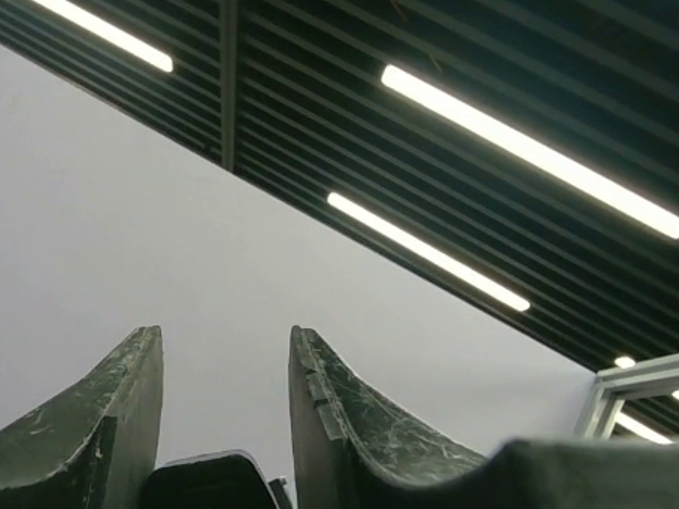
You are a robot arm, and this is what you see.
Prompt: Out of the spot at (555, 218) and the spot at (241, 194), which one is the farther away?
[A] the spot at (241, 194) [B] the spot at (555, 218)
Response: B

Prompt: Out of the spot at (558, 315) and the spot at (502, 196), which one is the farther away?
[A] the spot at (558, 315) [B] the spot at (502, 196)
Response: A

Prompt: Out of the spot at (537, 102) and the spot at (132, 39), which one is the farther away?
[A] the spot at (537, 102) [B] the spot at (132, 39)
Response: B

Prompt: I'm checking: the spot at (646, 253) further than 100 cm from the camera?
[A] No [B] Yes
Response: B

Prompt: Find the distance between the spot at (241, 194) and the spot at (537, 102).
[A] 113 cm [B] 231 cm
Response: A

